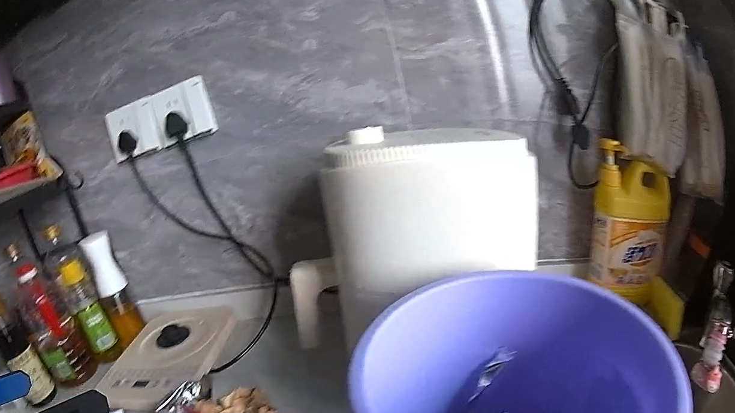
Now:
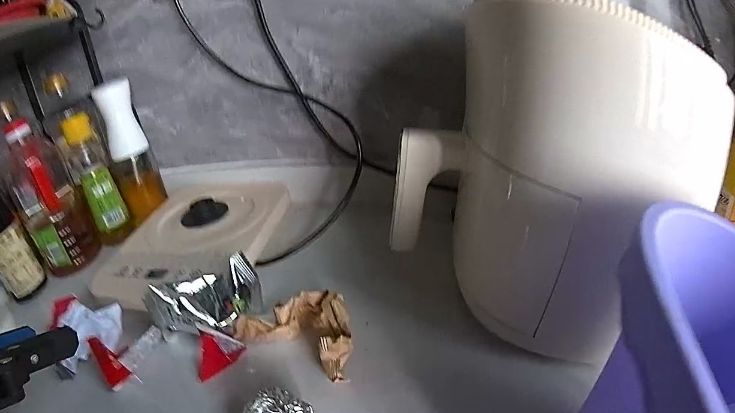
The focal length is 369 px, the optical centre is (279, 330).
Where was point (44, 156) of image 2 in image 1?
[48, 293]
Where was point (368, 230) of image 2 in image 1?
[293, 335]
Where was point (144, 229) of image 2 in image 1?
[129, 350]
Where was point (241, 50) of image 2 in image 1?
[186, 205]
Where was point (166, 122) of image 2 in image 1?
[138, 263]
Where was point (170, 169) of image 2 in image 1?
[145, 300]
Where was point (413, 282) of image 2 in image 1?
[322, 369]
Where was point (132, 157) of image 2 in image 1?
[115, 294]
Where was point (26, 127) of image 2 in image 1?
[33, 271]
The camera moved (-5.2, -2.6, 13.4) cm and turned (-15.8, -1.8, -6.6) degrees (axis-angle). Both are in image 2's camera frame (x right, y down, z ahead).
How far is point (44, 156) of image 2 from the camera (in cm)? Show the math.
Match in image 1: (48, 293)
Lens distortion: too large to triangulate
Depth ≈ 33.4 cm
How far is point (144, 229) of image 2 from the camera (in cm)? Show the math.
Match in image 1: (129, 350)
Lens distortion: too large to triangulate
Depth ≈ 41.3 cm
